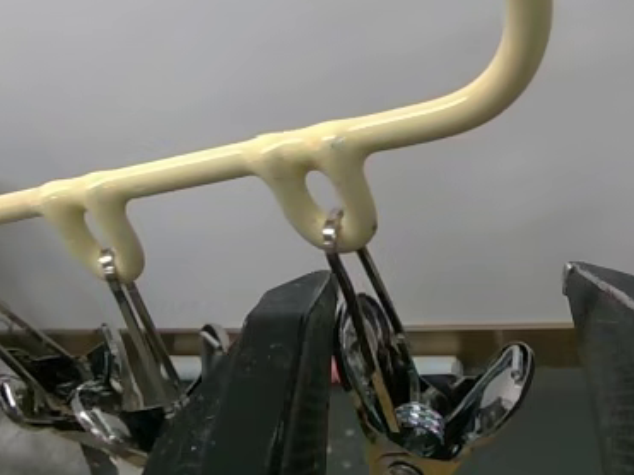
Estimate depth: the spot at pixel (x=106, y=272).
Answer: 14.1 cm
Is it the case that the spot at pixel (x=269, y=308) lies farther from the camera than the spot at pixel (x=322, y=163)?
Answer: no
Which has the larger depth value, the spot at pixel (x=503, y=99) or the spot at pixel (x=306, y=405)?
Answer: the spot at pixel (x=503, y=99)
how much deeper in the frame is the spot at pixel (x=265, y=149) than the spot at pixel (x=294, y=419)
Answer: 4.6 cm
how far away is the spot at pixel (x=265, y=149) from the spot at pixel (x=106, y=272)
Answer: 4.8 cm
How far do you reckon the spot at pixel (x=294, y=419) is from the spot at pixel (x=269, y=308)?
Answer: 2.0 cm
